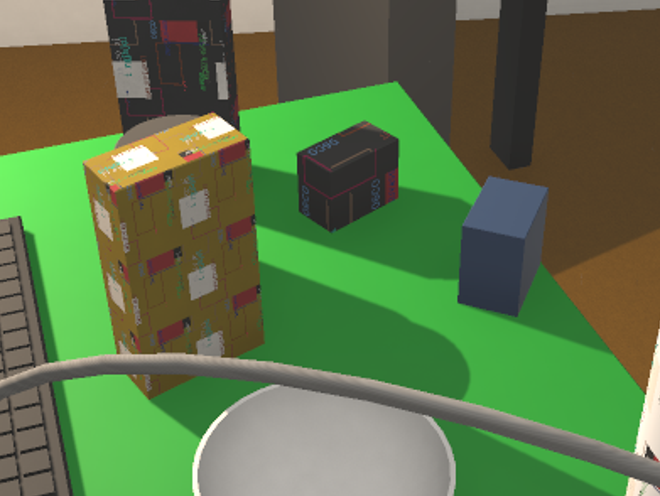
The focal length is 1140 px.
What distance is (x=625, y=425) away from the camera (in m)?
0.700

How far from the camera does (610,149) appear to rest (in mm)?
2635

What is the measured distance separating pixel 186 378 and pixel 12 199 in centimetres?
26.9

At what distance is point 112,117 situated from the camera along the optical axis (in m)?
2.808

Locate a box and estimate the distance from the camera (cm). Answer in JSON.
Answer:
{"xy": [171, 37], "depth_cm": 83.8}

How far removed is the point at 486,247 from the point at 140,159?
9.51 inches

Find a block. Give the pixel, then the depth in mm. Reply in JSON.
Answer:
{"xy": [502, 245], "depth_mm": 752}

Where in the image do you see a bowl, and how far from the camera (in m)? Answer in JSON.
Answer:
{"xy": [323, 485], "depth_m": 0.661}

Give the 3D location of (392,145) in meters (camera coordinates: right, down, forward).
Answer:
(0.047, -0.077, 0.864)

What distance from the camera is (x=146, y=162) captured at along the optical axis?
649 millimetres

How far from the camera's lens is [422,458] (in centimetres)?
65.1

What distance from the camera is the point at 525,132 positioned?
99.33 inches

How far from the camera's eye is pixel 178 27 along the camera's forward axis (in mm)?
832

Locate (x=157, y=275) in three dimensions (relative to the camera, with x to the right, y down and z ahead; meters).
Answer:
(-0.102, 0.017, 0.676)

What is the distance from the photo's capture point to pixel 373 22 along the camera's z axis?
181.4cm
